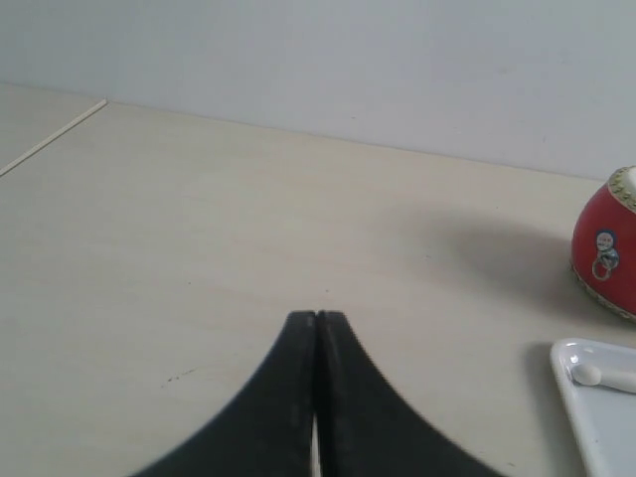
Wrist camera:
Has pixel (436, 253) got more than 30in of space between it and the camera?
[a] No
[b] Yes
a
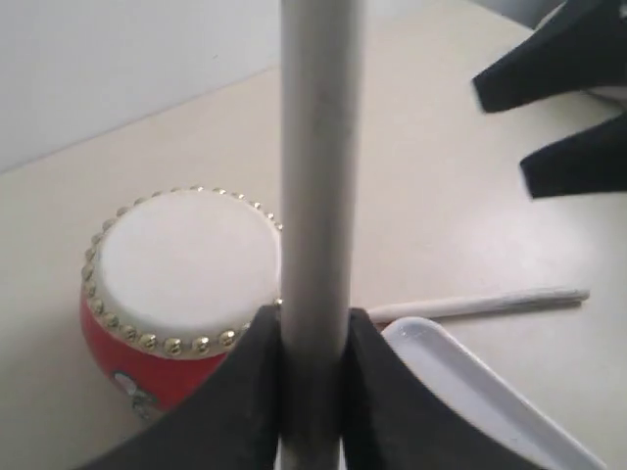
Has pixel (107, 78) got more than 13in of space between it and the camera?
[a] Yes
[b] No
a
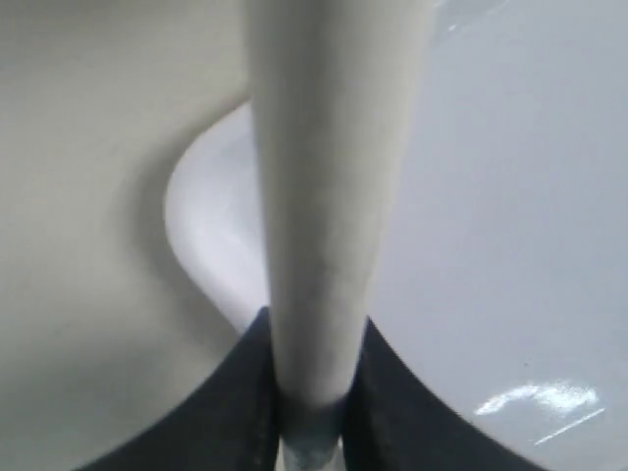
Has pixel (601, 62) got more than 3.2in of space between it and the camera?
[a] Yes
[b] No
a
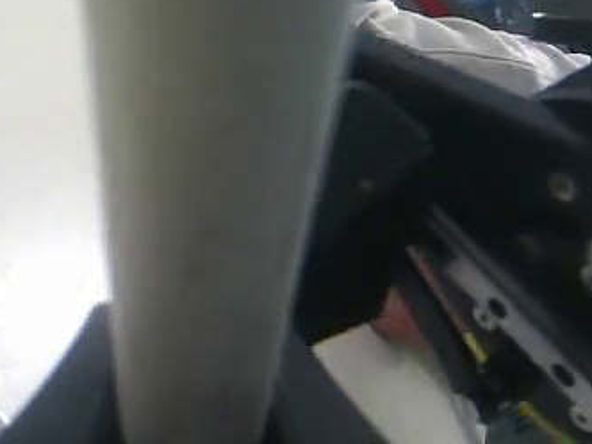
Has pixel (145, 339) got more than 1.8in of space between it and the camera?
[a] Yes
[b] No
a
